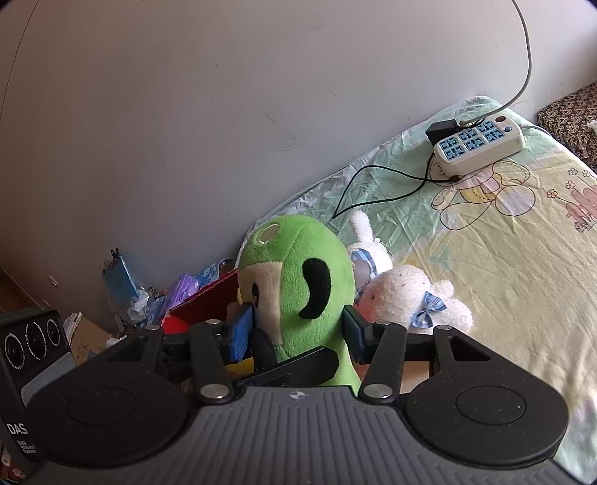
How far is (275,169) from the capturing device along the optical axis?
0.735 metres

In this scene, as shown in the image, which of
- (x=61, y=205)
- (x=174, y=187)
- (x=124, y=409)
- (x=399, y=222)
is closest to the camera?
(x=124, y=409)

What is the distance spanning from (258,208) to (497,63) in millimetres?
804

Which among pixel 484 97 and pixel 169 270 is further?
pixel 169 270

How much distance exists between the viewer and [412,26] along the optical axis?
1.483ft

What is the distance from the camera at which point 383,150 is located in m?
0.609

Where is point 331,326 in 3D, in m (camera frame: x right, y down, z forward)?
(0.015, 0.039, 0.125)

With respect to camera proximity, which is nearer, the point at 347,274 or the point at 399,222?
the point at 347,274

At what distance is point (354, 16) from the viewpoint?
45.8 cm

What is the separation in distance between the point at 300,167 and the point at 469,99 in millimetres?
487

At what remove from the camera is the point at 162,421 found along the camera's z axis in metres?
0.044

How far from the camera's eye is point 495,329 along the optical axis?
0.227 metres

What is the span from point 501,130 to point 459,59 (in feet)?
0.932

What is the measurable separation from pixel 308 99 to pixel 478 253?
0.510m

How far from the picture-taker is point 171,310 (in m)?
0.457

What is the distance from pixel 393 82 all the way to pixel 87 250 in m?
1.365

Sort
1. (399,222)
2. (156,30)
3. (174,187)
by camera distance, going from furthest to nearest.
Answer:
(174,187) > (156,30) > (399,222)

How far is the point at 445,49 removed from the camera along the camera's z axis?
1.551 ft

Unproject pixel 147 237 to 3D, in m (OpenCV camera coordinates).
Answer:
(-0.565, -0.018, 0.938)

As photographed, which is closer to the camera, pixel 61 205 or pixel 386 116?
pixel 386 116

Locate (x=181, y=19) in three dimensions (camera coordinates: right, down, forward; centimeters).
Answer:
(-28.4, -54.2, 46.9)

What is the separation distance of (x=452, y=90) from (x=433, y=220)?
40.9 centimetres

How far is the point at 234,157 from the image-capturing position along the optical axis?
72.0cm
